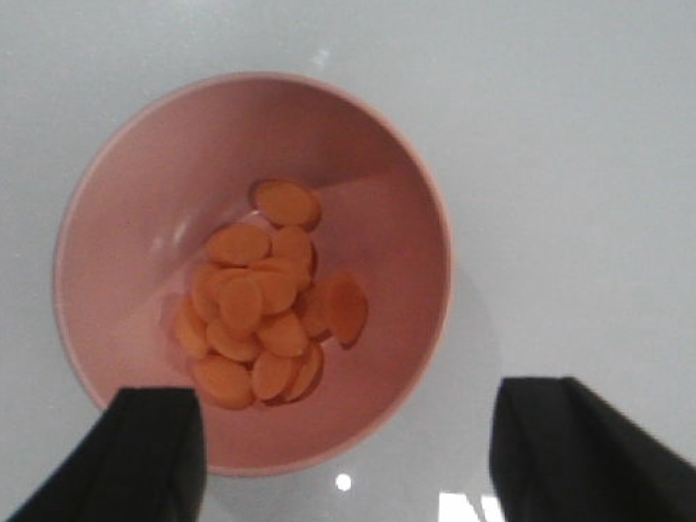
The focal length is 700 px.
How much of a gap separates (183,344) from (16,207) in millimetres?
103

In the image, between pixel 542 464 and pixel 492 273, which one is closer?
pixel 542 464

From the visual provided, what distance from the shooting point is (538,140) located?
0.981ft

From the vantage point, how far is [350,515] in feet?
0.943

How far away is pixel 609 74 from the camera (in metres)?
0.300

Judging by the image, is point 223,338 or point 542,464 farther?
point 223,338

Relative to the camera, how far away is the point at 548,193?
0.297 metres

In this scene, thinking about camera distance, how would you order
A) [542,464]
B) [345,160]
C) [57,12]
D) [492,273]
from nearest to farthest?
[542,464], [345,160], [492,273], [57,12]

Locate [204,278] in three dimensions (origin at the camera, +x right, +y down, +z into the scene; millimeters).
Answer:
(-59, 7, 286)

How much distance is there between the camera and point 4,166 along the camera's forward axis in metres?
0.312

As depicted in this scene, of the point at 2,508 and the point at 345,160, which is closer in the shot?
the point at 345,160

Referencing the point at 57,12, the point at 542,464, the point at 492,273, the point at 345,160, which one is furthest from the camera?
the point at 57,12

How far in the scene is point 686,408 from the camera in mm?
285

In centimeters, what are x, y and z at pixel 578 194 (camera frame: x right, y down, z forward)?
(9.7, -2.8, 29.6)

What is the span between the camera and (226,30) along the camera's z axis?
0.307 meters

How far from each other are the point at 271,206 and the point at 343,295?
0.158ft

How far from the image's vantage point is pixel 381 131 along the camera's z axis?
24.8 cm

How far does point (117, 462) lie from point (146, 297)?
203 mm

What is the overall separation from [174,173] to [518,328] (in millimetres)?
154

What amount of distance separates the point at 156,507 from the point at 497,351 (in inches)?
8.85

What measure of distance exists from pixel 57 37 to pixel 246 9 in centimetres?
8.8

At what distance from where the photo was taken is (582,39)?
0.992 ft

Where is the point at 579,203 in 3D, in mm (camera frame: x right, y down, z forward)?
(98, -24, 296)
